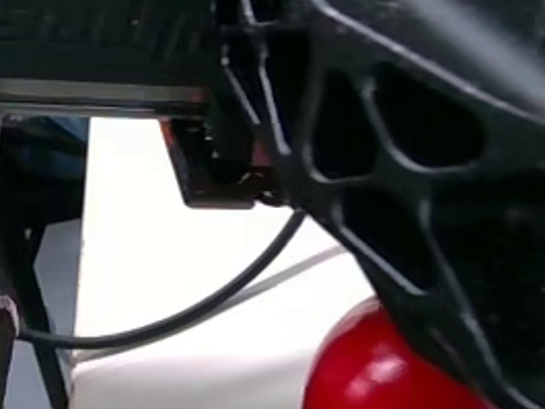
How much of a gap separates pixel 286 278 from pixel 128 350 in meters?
0.07

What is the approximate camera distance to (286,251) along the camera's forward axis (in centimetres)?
33.1

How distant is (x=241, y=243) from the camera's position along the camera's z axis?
1.129 feet

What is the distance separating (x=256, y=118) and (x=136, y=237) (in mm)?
297

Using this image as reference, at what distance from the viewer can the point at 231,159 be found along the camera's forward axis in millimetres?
107

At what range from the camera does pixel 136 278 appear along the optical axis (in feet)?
1.17

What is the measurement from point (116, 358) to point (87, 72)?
245 mm

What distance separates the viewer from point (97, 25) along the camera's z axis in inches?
3.85

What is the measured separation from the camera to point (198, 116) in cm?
10.7

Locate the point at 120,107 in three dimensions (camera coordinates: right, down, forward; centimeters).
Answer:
(-2.0, -1.2, 10.4)

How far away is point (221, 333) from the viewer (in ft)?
1.03

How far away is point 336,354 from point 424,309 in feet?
0.11

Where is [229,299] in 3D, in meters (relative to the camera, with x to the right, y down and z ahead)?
(-0.018, 0.039, 0.326)

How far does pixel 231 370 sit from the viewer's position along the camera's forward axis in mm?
301

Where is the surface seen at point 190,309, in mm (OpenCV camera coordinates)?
(-34, 43, 323)

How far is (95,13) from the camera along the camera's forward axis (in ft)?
0.32
